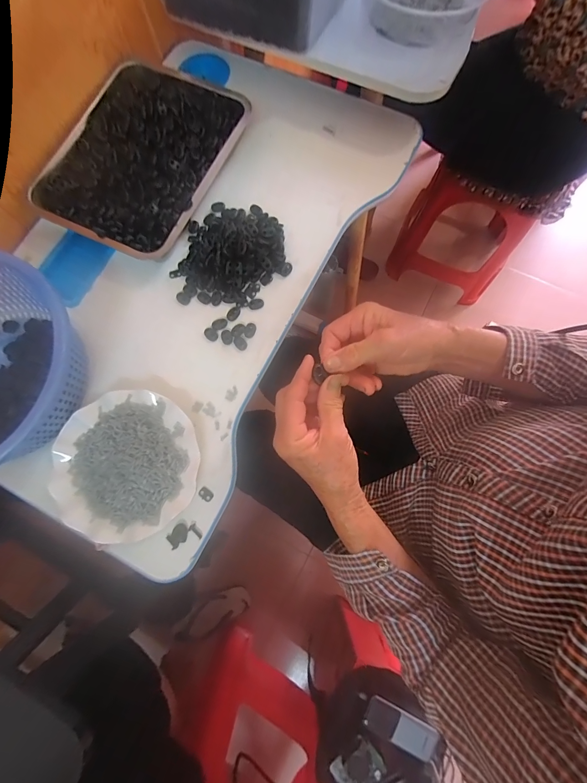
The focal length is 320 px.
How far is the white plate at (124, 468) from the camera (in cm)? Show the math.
Opposite edges: (124, 390), (124, 543)
Actual size: about 19.6 cm
Size in the image = 543 - 390 = 153 px
Depth = focal length * actual size / size in the image = 320 * 19.6 / 153 = 41.0 cm
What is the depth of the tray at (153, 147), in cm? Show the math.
Opposite edges: (188, 76), (89, 238)
Actual size: about 29.6 cm
Size in the image = sqrt((188 - 89)^2 + (238 - 76)^2) = 190 px
Depth = focal length * actual size / size in the image = 320 * 29.6 / 190 = 49.9 cm
